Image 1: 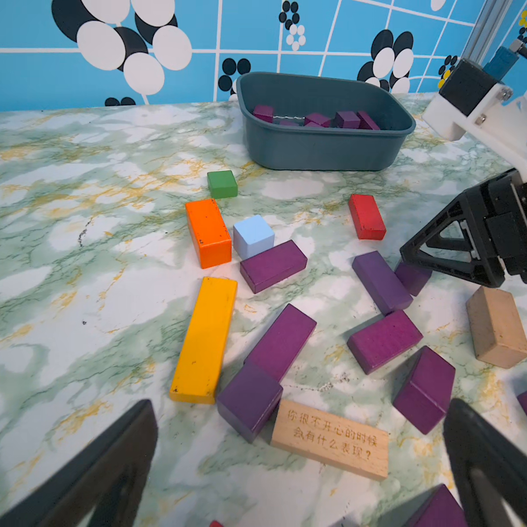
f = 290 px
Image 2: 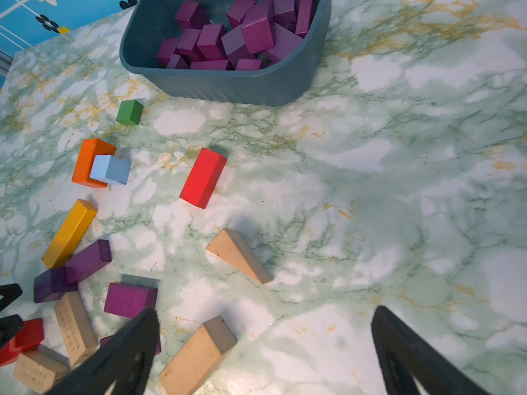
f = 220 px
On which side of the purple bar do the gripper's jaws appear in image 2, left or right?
right
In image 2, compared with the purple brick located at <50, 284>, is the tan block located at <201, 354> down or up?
down
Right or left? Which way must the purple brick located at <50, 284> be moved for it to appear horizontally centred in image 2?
right
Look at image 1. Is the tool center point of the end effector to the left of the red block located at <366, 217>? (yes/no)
yes
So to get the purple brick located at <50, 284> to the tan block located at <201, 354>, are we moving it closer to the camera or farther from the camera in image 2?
closer
